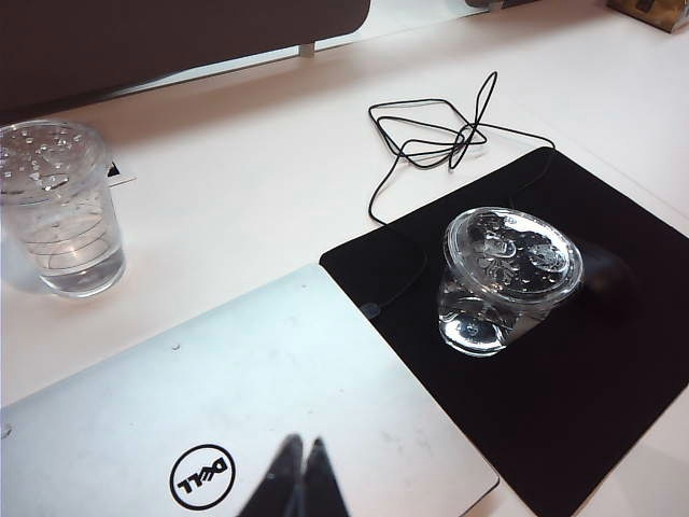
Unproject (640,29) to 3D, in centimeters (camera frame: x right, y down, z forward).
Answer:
(53.8, -43.3, 92.0)

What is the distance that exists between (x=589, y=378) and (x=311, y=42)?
1.870ft

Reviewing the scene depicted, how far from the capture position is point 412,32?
32.02 inches

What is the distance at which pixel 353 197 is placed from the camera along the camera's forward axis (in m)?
0.533

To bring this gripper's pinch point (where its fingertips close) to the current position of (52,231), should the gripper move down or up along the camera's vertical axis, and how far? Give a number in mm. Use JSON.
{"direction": "up", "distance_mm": 59}

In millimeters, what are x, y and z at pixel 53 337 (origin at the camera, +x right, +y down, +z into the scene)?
(-238, 62, 390)

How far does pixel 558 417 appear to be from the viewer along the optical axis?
384 mm

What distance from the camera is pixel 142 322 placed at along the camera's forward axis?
407 mm

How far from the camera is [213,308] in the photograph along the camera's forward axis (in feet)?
1.385

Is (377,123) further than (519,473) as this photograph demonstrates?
Yes

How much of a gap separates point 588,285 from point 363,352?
0.732 feet

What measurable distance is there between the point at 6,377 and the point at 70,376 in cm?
5.9

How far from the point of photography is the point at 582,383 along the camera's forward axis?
1.332ft

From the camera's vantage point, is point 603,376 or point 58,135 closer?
point 58,135

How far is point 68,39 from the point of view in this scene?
522mm

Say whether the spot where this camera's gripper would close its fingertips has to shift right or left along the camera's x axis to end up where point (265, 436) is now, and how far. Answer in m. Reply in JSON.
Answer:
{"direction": "left", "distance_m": 0.051}

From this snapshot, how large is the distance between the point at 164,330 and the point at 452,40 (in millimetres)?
665

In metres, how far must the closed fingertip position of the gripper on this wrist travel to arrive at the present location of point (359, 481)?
0.254

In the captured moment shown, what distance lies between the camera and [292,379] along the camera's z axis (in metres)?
0.366

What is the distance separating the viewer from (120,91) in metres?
0.620

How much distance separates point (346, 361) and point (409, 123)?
0.373m

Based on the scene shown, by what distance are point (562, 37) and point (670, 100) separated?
220mm

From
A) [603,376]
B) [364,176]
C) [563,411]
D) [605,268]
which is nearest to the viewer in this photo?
[563,411]

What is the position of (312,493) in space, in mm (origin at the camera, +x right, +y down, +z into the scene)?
(-26, 150, 315)

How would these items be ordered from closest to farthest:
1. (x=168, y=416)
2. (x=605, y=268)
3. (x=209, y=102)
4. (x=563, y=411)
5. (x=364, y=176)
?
(x=168, y=416)
(x=563, y=411)
(x=605, y=268)
(x=364, y=176)
(x=209, y=102)

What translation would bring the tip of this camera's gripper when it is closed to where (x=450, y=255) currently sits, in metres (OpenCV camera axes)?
(0.078, -0.041, 0.254)

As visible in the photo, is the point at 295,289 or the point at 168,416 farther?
the point at 295,289
